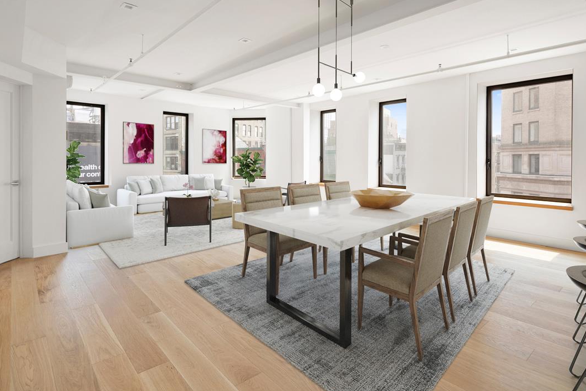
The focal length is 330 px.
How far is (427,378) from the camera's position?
185cm

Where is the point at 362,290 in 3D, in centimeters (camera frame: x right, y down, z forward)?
(48, 65, 228)

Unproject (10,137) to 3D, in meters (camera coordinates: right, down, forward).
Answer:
(-3.31, -0.68, 3.72)

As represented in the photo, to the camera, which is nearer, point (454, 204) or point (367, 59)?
point (454, 204)

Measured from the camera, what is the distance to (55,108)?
13.1ft

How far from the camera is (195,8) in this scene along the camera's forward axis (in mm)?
3382

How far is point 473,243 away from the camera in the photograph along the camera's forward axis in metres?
2.98

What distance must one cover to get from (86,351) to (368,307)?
2040 mm

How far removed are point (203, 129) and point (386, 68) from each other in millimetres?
5250

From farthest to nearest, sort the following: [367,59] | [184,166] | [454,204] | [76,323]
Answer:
[184,166], [367,59], [454,204], [76,323]

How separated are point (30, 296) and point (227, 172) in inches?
266

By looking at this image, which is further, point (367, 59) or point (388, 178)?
point (388, 178)

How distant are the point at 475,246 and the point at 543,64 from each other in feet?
11.5

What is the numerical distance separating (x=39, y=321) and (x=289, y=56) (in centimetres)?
388

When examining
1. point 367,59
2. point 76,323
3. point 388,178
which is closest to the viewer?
point 76,323

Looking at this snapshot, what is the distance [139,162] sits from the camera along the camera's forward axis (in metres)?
7.77

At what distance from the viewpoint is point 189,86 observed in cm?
654

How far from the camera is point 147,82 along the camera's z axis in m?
5.89

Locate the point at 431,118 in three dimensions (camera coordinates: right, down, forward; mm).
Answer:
(2465, -1366, 6042)

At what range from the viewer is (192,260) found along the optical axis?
3895 mm

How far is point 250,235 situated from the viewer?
330 centimetres

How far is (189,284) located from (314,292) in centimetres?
120

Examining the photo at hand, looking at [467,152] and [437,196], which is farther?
[467,152]
